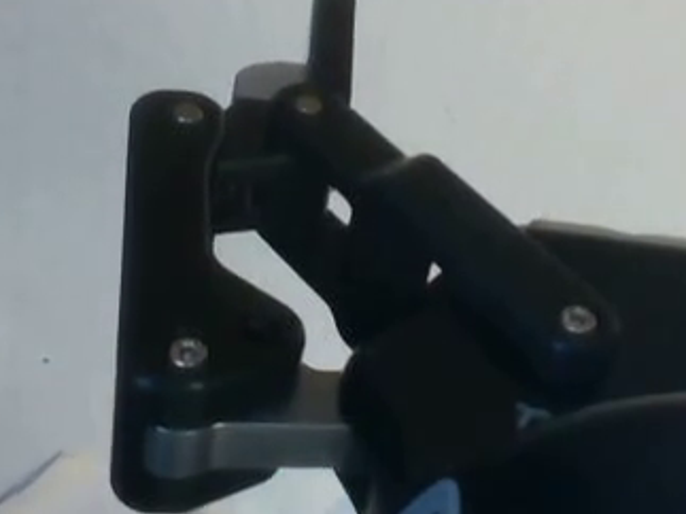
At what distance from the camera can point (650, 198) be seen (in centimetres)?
62.9

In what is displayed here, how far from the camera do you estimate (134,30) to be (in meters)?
0.58

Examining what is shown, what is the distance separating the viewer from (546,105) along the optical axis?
23.35 inches

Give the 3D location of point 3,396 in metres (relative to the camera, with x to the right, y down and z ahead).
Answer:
(-0.194, 0.080, 0.750)

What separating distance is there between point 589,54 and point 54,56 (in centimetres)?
24.1

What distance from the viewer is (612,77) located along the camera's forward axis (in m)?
0.58

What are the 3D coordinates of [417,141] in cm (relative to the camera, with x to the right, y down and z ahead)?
(3.5, -5.5, 61.1)

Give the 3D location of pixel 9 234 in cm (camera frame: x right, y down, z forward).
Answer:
(-17.0, -1.1, 66.4)

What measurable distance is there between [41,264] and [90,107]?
10.9 cm

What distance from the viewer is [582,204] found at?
0.63 m

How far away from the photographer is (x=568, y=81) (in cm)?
58.4

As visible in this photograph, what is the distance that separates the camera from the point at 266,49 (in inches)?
22.79

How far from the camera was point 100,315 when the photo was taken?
70.1cm

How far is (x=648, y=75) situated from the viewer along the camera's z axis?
22.82 inches
